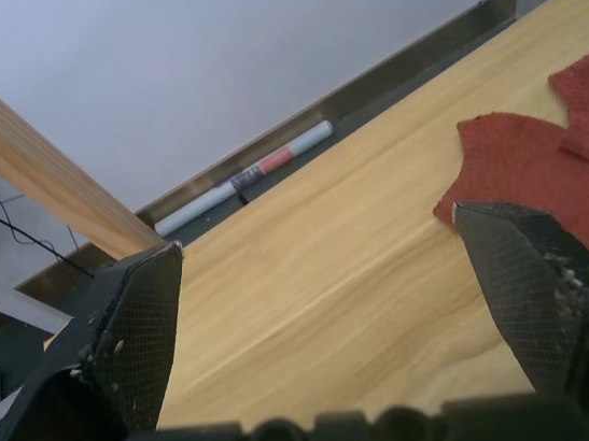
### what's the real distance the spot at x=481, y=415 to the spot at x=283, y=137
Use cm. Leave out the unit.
118.4

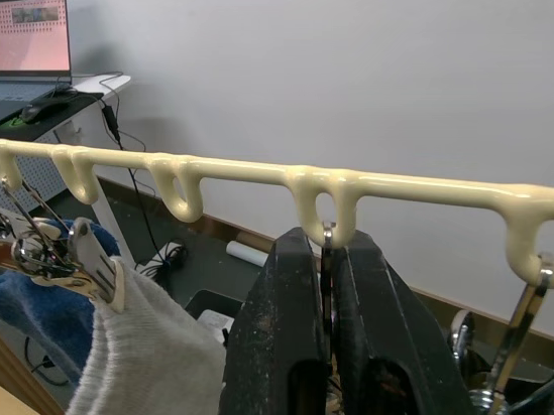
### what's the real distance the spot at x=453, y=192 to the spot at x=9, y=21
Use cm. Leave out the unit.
139.8

